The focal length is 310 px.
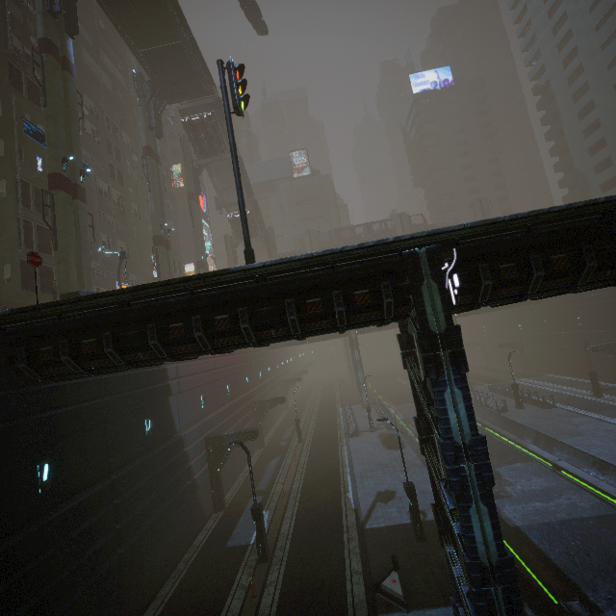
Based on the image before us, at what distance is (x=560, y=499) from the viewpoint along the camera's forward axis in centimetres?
1747

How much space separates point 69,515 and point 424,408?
12.3 m

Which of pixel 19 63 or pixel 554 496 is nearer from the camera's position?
pixel 554 496

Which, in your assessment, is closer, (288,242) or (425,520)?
(425,520)

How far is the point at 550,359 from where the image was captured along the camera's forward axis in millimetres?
43469

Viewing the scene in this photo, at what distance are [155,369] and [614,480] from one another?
87.4 feet

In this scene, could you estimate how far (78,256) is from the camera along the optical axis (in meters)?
18.8

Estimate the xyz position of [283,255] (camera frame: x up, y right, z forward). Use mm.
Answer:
(9814, -4592, 57625)

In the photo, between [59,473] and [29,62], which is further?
[29,62]

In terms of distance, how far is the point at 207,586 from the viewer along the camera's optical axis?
13844 millimetres

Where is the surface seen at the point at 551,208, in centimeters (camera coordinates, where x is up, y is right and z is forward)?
(239, 582, 738)

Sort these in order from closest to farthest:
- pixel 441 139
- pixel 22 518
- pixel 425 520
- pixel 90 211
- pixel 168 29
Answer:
pixel 22 518
pixel 425 520
pixel 168 29
pixel 90 211
pixel 441 139

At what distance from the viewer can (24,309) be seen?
8172 millimetres

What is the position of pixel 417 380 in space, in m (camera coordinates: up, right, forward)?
(-2.41, 3.63, 10.23)

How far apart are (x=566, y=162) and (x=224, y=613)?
71029 millimetres

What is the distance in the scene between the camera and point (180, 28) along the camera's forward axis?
87.6 ft

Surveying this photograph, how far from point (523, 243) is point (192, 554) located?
20.7 metres

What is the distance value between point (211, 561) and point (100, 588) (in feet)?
19.3

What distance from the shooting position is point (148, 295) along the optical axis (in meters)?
9.25

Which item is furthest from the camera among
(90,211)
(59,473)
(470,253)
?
(90,211)

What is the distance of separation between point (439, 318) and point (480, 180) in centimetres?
7599

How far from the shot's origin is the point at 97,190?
3173 cm

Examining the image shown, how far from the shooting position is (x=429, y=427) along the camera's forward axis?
1077 centimetres
